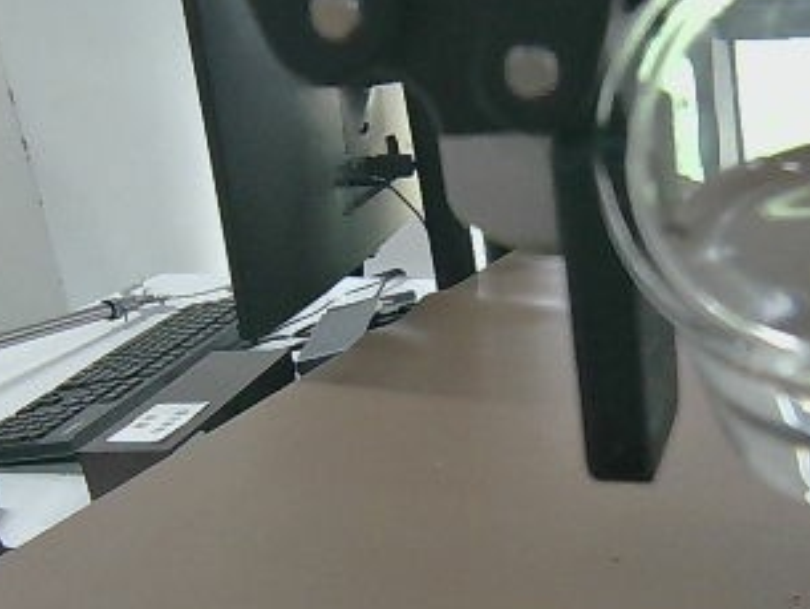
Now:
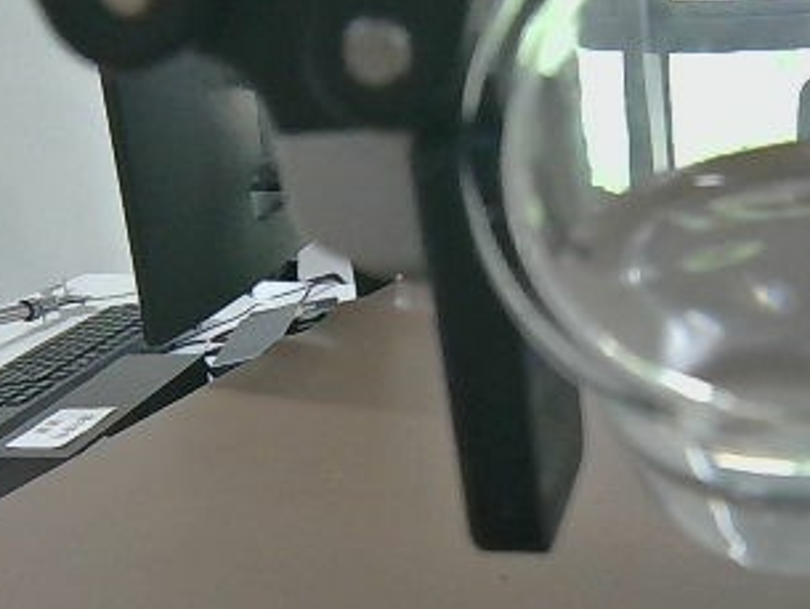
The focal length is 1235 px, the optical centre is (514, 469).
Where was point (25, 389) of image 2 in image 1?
[115, 386]
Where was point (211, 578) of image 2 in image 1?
[324, 564]
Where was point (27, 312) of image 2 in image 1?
[110, 312]
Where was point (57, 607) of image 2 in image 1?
[179, 594]
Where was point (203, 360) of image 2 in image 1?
[289, 355]
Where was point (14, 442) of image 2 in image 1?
[114, 437]
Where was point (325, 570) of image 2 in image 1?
[435, 555]
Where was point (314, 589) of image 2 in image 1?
[427, 573]
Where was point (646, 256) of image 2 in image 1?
moved
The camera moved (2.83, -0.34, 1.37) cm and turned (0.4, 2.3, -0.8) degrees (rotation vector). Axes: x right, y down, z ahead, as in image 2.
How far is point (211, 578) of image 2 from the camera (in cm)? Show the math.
Match in image 1: (324, 564)
Lens distortion: small
Corrected for the turn = (324, 564) rotated by (-0.4, -2.3, 0.8) degrees = (271, 570)
Shift in x = 271 - 211 = 60 px
Pixels from centre = 271 - 514 = -243 px
Depth = (focal length * move right - pixels from centre * move ahead) / shift = (1235 * 2.83 - (-243) * 1.37) / 60 = (3495.05 - (-332.91)) / 60 = 3827.96 / 60 = 63.8 cm
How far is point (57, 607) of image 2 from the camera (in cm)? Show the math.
Match in image 1: (179, 594)
Lens distortion: small
Corrected for the turn = (179, 594) rotated by (-0.4, -2.3, 0.8) degrees = (123, 599)
Shift in x = 123 - 57 = 66 px
Pixels from centre = 123 - 514 = -391 px
Depth = (focal length * move right - pixels from centre * move ahead) / shift = (1235 * 2.83 - (-391) * 1.37) / 66 = (3495.05 - (-535.67)) / 66 = 4030.72 / 66 = 61.1 cm
